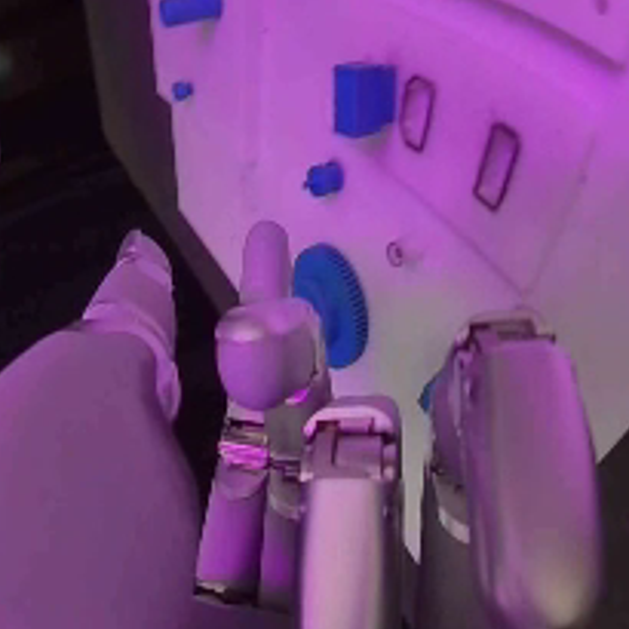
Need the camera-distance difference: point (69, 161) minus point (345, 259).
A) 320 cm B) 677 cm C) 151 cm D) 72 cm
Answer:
D) 72 cm
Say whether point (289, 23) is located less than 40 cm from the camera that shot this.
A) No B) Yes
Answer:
B) Yes
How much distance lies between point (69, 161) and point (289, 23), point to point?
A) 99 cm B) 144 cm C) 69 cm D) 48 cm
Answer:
A) 99 cm
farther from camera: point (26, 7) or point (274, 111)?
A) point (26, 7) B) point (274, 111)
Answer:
A) point (26, 7)
